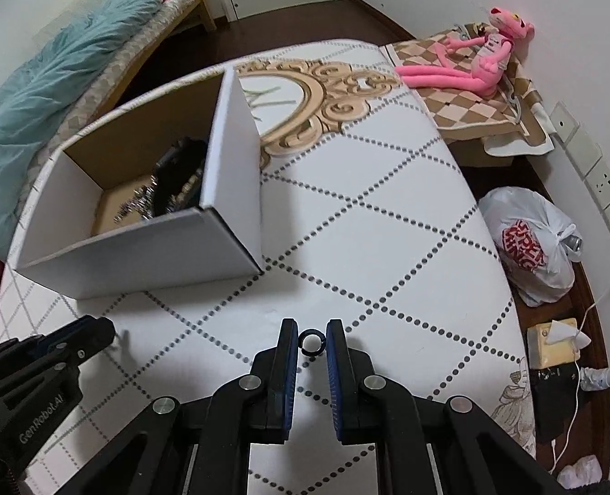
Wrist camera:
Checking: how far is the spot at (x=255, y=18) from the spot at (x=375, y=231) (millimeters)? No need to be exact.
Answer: 2289
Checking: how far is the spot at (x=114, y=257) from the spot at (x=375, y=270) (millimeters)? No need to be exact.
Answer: 142
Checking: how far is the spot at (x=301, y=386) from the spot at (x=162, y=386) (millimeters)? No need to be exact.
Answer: 86
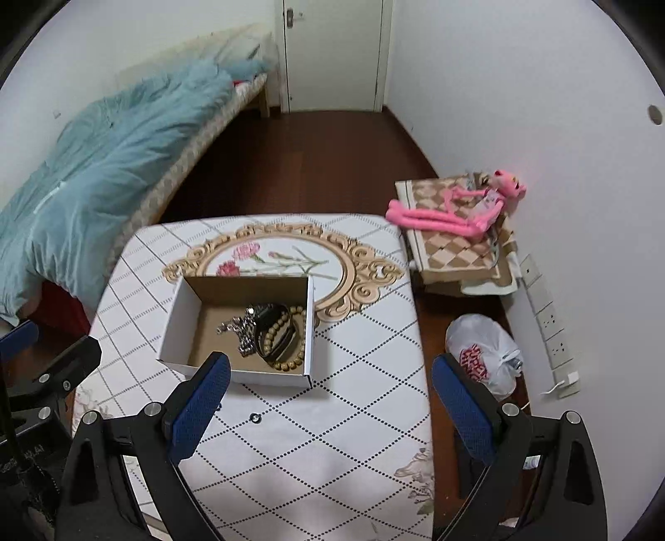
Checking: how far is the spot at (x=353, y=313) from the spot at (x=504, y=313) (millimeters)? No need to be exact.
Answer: 709
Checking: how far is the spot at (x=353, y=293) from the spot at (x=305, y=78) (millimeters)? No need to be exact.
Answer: 2201
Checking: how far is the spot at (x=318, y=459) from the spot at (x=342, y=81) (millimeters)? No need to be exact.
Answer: 2434
